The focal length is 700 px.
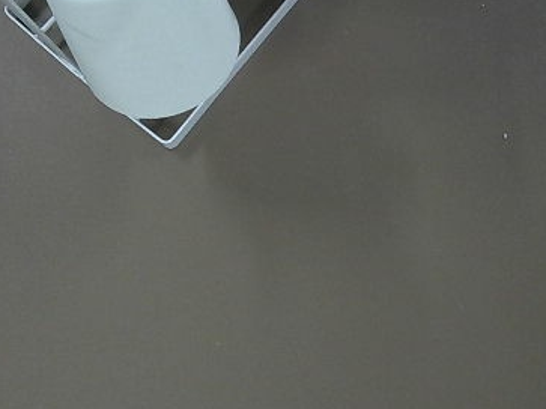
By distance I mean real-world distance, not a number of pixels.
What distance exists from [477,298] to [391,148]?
9.3cm

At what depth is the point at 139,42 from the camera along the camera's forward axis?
0.266 m

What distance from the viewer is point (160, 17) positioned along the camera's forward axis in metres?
0.259

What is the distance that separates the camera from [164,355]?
1.263ft

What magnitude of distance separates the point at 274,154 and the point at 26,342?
0.568 feet

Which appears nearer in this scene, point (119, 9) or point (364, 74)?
point (119, 9)

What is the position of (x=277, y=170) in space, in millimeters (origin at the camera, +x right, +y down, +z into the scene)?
(2, -19, 394)

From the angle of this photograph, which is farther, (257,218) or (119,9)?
(257,218)

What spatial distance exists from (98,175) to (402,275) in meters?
0.179

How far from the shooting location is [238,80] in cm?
40.2

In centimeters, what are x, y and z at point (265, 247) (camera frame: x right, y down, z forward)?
(-0.4, 2.4, 39.0)

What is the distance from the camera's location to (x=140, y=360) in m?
0.385

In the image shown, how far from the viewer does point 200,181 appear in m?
0.396

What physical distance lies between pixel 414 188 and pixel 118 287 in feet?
0.569

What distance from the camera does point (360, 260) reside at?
38.6 cm

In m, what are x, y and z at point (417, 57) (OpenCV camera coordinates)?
(0.082, -0.084, 0.398)

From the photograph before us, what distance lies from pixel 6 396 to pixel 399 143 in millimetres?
258

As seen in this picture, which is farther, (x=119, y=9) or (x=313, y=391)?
(x=313, y=391)

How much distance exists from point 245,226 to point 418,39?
0.146 metres

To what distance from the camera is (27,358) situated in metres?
0.388

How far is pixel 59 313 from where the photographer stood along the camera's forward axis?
390 mm
